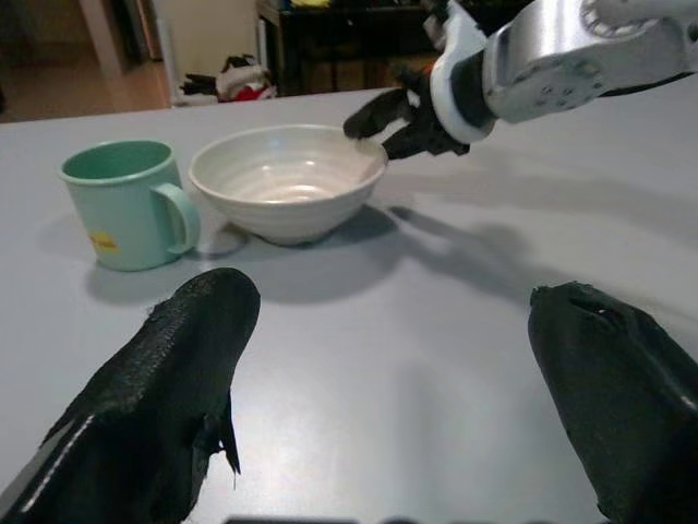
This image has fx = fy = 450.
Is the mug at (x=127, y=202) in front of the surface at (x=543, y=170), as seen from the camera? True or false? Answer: true
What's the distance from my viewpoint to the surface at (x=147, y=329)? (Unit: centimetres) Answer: approximately 7.1 centimetres
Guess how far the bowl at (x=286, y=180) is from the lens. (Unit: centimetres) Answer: approximately 41.0 centimetres
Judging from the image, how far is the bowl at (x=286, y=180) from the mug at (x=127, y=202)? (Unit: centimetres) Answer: approximately 14.7 centimetres
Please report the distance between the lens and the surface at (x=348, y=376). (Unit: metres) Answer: approximately 0.259 metres
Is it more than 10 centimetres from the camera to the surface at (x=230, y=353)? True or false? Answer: false
